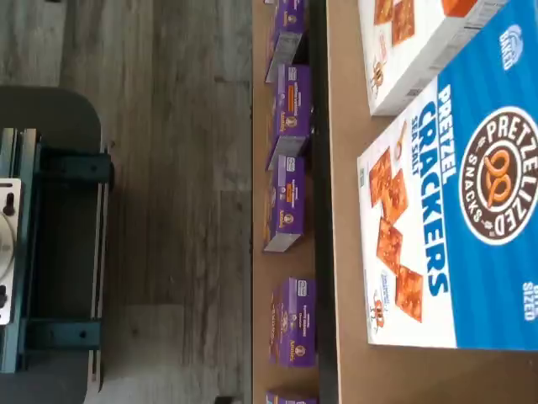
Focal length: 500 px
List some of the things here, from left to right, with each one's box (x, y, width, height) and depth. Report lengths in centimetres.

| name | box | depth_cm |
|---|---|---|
| purple snack box | [264, 155, 41, 97] | 84.8 |
| purple snack box | [266, 0, 39, 82] | 92.1 |
| purple snack box | [267, 65, 45, 105] | 87.6 |
| purple snack box | [270, 278, 46, 89] | 79.1 |
| blue pretzel cracker box | [357, 0, 181, 350] | 24.9 |

